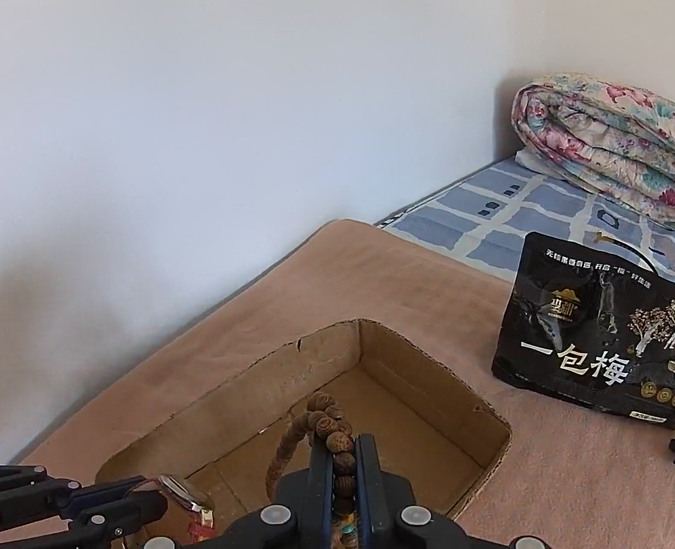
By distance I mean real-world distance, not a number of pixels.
The spot at (435,147) to the spot at (339,39), how far?
about 0.338 m
Give me the difference in range between the spot at (276,256) and the spot at (249,545), the first being farther.
about 0.449 m
Please report the distance between the lens and the spot at (597,415).
about 0.279 m
Looking at this photo, what's the depth of the spot at (435,147)?
about 0.717 m
Report the depth value at the spot at (557,539).
about 0.190 m
